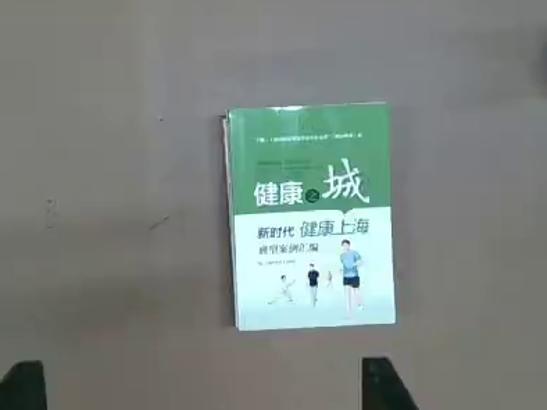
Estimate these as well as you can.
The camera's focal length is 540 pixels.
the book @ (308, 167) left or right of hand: right
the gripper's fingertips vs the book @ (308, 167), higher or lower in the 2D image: lower
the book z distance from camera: 57.5 cm
